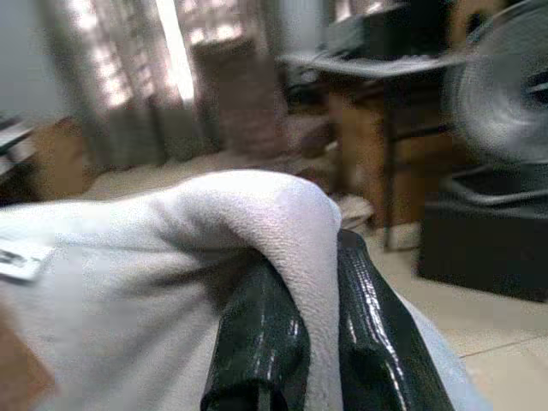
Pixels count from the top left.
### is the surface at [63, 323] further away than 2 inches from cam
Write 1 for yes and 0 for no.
1

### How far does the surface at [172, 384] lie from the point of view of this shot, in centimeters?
about 9.4 centimeters

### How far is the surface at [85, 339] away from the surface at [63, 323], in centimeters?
about 0.8 centimeters

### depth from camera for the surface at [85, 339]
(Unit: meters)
about 0.097 meters

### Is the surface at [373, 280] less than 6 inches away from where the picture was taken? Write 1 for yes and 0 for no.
1

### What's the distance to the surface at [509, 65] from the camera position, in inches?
about 36.8 inches

